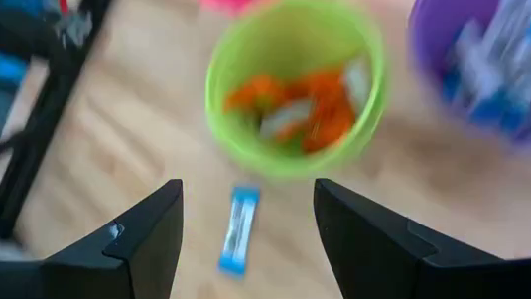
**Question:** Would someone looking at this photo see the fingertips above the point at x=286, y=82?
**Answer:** No.

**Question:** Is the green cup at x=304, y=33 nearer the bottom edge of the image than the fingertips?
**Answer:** No.

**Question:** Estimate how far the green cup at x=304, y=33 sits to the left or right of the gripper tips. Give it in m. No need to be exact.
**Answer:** 0.06 m right.

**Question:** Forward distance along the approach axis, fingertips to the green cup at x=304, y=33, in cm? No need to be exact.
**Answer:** Approx. 23 cm.

